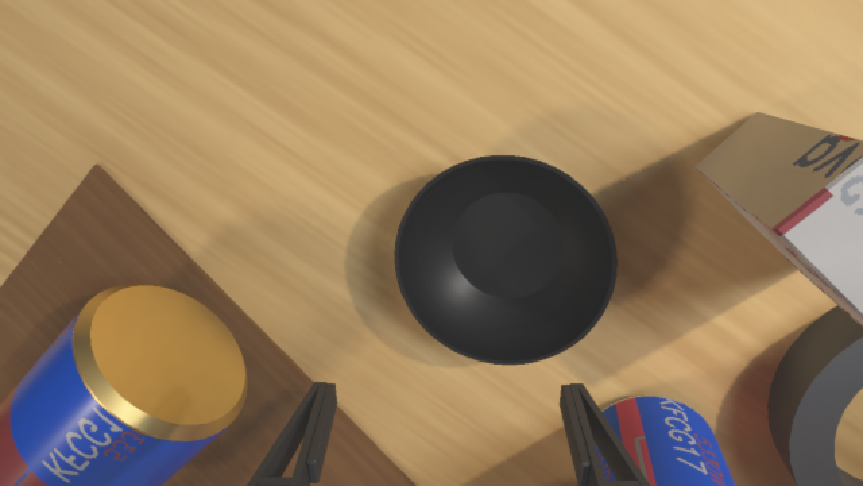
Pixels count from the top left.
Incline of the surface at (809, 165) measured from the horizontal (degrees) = 90
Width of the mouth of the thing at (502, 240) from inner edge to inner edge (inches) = 3
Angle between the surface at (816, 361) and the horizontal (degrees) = 90
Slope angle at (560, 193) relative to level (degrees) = 48
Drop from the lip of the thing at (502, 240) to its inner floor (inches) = 1
